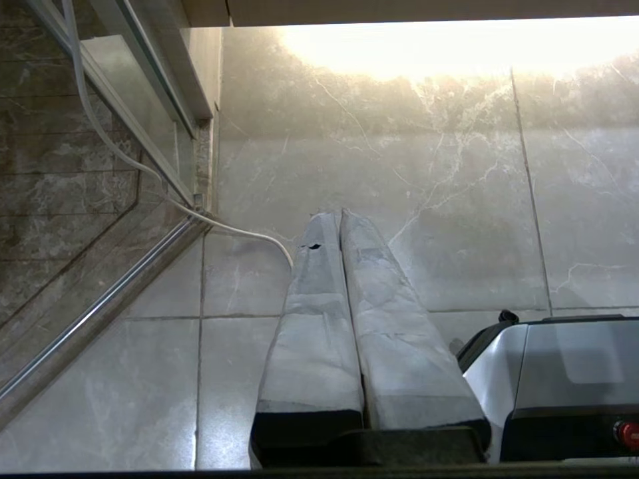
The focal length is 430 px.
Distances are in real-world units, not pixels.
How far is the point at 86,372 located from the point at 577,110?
36.28 inches

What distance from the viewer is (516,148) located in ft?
2.505

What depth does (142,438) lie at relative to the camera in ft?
2.009

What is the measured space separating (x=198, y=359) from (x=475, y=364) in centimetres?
39.8

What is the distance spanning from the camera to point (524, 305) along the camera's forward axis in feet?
2.286

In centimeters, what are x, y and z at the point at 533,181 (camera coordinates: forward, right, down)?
(75.0, 35.8, -9.7)

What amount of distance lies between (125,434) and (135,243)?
11.10 inches

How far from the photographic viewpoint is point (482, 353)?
17.75 inches

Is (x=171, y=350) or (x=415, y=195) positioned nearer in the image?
(x=171, y=350)

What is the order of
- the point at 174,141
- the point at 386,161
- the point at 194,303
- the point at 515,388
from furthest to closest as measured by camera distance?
the point at 386,161 > the point at 194,303 > the point at 174,141 > the point at 515,388

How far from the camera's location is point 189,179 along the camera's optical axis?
65.5cm

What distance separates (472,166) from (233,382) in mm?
525

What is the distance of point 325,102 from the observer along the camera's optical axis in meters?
0.767

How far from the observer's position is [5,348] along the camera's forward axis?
24.62 inches

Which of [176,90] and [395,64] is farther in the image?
[395,64]

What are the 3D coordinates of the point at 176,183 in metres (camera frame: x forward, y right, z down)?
(0.573, -0.192, -0.076)

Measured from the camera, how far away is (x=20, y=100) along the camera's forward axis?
73.5 centimetres

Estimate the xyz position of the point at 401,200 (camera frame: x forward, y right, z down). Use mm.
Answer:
(730, 134, -65)

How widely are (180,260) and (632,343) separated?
59.3 centimetres

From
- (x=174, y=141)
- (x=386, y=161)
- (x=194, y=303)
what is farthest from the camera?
(x=386, y=161)

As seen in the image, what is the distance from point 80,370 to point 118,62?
0.456m

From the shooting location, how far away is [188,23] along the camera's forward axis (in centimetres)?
56.9

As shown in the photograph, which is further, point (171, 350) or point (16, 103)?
point (16, 103)
